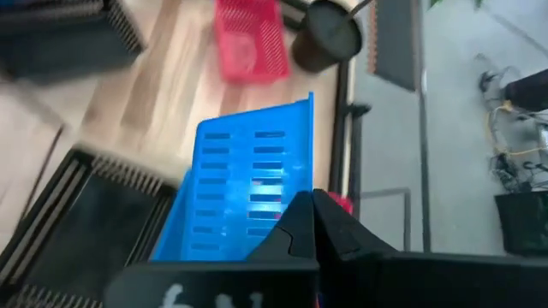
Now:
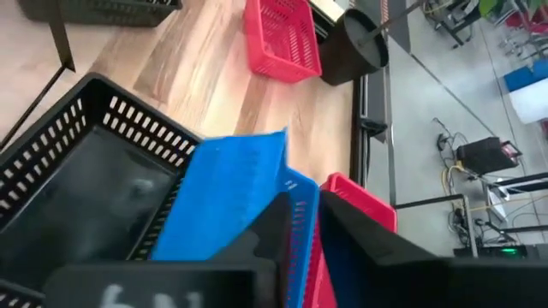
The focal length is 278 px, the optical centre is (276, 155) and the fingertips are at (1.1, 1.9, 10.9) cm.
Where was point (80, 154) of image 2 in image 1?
[82, 197]
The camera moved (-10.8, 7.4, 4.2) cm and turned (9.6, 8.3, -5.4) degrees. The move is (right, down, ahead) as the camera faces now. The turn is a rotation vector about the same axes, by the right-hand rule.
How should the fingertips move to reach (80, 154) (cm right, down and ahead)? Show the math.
Match in image 1: (82, 197)
Lens distortion: small
Corrected for the turn = (82, 197) rotated by (-9.6, -8.3, 5.4) degrees = (-1, 231)
Shift in x = -1 - 80 = -81 px
Pixels from centre = -1 - 276 = -277 px
Depth = (focal length × move right - pixels from centre × move ahead) / shift = (278 × (-10.8) - (-277) × 4.2) / (-81) = (-3002.4 - (-1163.4)) / (-81) = -1839 / (-81) = 22.7 cm
Right of the camera ≈ -16.2 cm
Down from the camera ≈ -0.1 cm
Offset = (right, down, depth) - fingertips = (-16.2, -0.1, 22.7) - (1.1, 1.9, 10.9) = (-17.3, -2.0, 11.8) cm
Would closing now pinch that exact spot? no
